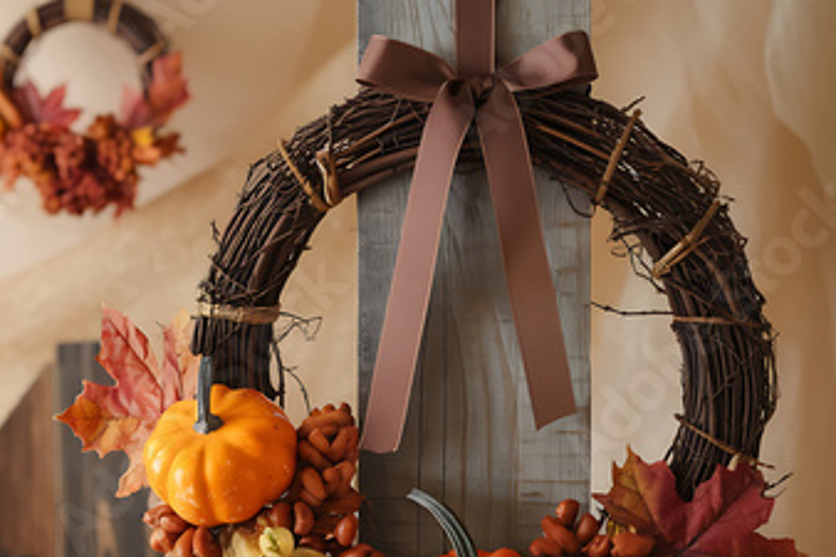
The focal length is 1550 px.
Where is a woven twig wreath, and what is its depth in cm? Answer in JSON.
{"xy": [580, 159], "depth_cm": 87.5}
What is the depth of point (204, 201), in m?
1.44
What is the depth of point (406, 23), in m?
0.92
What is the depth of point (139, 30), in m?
1.37
